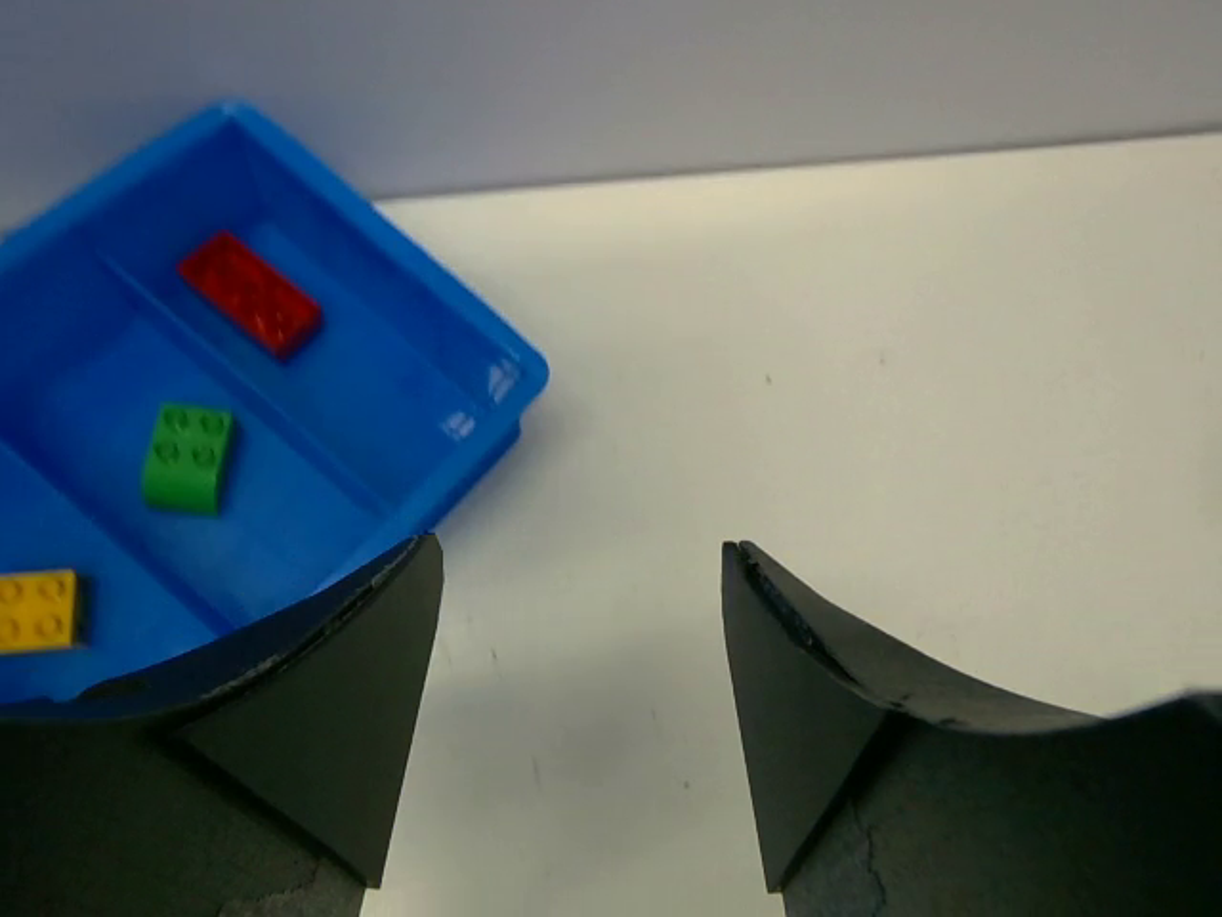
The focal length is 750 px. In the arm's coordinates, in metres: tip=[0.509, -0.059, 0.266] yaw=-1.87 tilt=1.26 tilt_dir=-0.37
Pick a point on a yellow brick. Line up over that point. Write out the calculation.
Yellow brick: pixel (41, 610)
Where the gripper would land: (504, 673)
Gap right in the image ≈ -0.199 m
Gap up in the image ≈ 0.016 m
Image right, in the arm's axes = (cos(yaw), sin(yaw)) = (cos(-1.87), sin(-1.87)) = (-0.295, -0.956)
Image up, in the arm's axes = (-sin(yaw), cos(yaw)) = (0.956, -0.295)
Move = gap right × image right + gap up × image up = -0.199 × (-0.295, -0.956) + 0.016 × (0.956, -0.295) = (0.074, 0.186) m
Goal = tip + move = (0.509, -0.059) + (0.074, 0.186) = (0.583, 0.127) m
Distance to move = √(0.074² + 0.186²) = 0.200 m
Lined up before the move (within 0.02 m)? 0.200 ≥ 0.02, so no
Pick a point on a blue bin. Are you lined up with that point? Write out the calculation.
Blue bin: pixel (478, 394)
Where the gripper would land: (504, 673)
Gap right in the image ≈ -0.023 m
Gap up in the image ≈ 0.137 m
Image right, in the arm's axes = (cos(yaw), sin(yaw)) = (cos(-1.87), sin(-1.87)) = (-0.295, -0.956)
Image up, in the arm's axes = (-sin(yaw), cos(yaw)) = (0.956, -0.295)
Move = gap right × image right + gap up × image up = -0.023 × (-0.295, -0.956) + 0.137 × (0.956, -0.295) = (0.138, -0.018) m
Goal = tip + move = (0.509, -0.059) + (0.138, -0.018) = (0.647, -0.077) m
Distance to move = √(0.138² + (-0.018)²) = 0.139 m
Lined up (within 0.02 m)? 0.139 ≥ 0.02, so no
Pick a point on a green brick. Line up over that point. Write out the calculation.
Green brick: pixel (189, 457)
Where the gripper would land: (504, 673)
Gap right in the image ≈ -0.153 m
Gap up in the image ≈ 0.088 m
Image right, in the arm's axes = (cos(yaw), sin(yaw)) = (cos(-1.87), sin(-1.87)) = (-0.295, -0.956)
Image up, in the arm's axes = (-sin(yaw), cos(yaw)) = (0.956, -0.295)
Move = gap right × image right + gap up × image up = -0.153 × (-0.295, -0.956) + 0.088 × (0.956, -0.295) = (0.129, 0.120) m
Goal = tip + move = (0.509, -0.059) + (0.129, 0.120) = (0.638, 0.061) m
Distance to move = √(0.129² + 0.120²) = 0.176 m
Lined up before the move (within 0.02 m)? 0.176 ≥ 0.02, so no
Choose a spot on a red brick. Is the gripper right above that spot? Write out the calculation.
Red brick: pixel (249, 293)
Where the gripper would land: (504, 673)
Gap right in the image ≈ -0.141 m
Gap up in the image ≈ 0.175 m
Image right, in the arm's axes = (cos(yaw), sin(yaw)) = (cos(-1.87), sin(-1.87)) = (-0.295, -0.956)
Image up, in the arm's axes = (-sin(yaw), cos(yaw)) = (0.956, -0.295)
Move = gap right × image right + gap up × image up = -0.141 × (-0.295, -0.956) + 0.175 × (0.956, -0.295) = (0.209, 0.083) m
Goal = tip + move = (0.509, -0.059) + (0.209, 0.083) = (0.718, 0.024) m
Distance to move = √(0.209² + 0.083²) = 0.225 m
Lined up (within 0.02 m)? 0.225 ≥ 0.02, so no
